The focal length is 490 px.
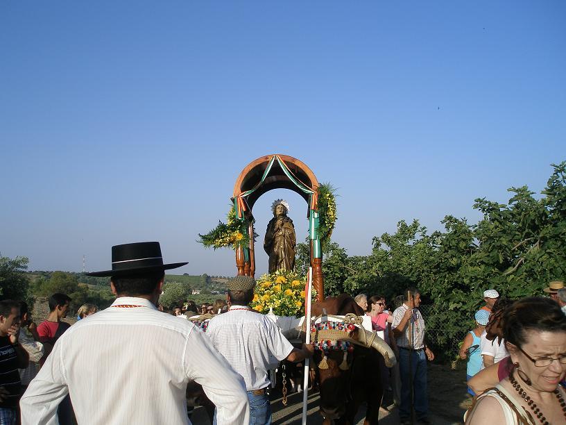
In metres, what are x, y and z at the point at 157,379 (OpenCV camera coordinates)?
(-0.56, 0.74, 2.20)

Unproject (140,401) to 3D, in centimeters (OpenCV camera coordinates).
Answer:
(-63, 84, 220)

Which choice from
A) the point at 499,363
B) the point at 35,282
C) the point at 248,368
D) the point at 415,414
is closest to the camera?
the point at 499,363

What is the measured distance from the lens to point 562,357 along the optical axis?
2182 millimetres

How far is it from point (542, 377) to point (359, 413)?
22.1 ft

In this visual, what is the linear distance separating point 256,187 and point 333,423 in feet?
16.5

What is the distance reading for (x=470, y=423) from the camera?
220 centimetres

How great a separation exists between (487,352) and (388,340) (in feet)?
10.5

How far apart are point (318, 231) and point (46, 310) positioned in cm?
2125

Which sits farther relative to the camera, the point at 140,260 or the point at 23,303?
the point at 23,303

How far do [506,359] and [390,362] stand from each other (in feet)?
12.0

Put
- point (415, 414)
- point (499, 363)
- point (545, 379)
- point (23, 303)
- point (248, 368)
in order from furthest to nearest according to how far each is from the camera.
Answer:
point (415, 414) > point (23, 303) > point (248, 368) > point (499, 363) > point (545, 379)

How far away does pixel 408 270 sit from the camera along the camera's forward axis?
1341 centimetres

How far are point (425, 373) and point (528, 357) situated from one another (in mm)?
5913

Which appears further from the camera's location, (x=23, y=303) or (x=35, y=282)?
(x=35, y=282)

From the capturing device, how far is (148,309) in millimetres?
2365

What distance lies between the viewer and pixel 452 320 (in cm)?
1172

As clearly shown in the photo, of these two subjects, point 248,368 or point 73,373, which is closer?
point 73,373

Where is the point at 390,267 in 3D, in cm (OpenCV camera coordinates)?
(306, 157, 1405)

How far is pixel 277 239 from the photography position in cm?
1095

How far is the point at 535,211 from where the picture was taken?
34.6 feet

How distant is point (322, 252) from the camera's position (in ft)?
32.3

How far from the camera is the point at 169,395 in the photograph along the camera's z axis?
2229 millimetres
